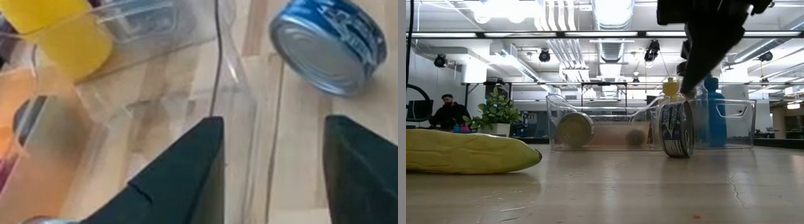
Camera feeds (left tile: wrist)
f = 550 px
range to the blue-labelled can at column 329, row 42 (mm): 375
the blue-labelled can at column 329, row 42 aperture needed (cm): 7.8
